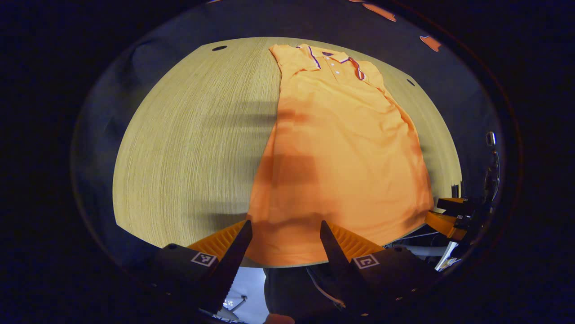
Looking at the spot at pixel (384,184) and the spot at pixel (215,208), the camera sits closer to the spot at pixel (215,208).
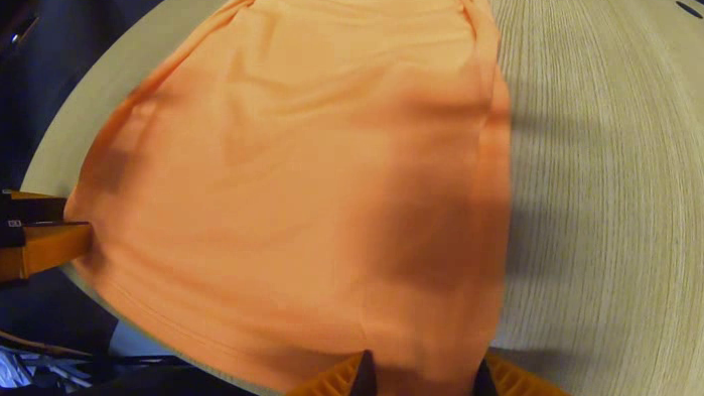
Looking at the spot at pixel (370,301) and the spot at pixel (295,127), the camera sits closer to the spot at pixel (370,301).
